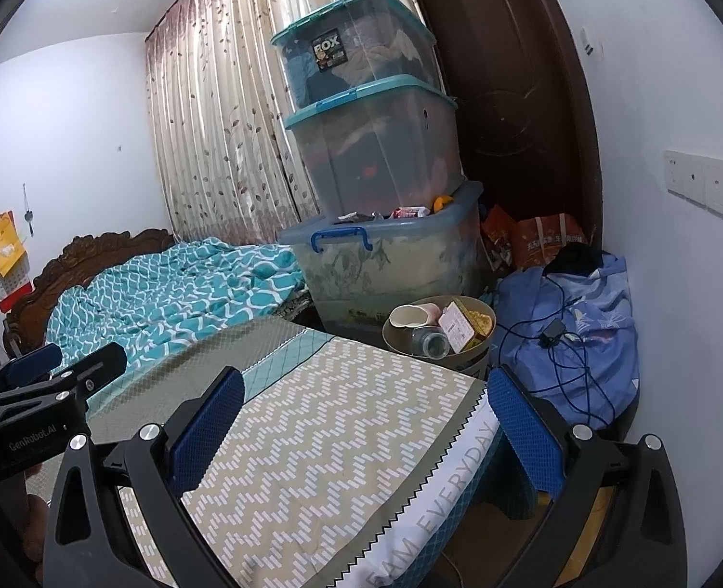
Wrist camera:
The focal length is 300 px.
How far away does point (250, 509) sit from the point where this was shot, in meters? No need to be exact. Depth: 0.24 m.
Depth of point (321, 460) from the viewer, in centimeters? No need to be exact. About 30 cm from the camera.
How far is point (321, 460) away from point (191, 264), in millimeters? About 1710 mm.
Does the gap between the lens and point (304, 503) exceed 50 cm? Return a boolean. false
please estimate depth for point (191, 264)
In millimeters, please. 1627 mm from the camera.
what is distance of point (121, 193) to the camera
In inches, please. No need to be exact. Maybe 69 in.
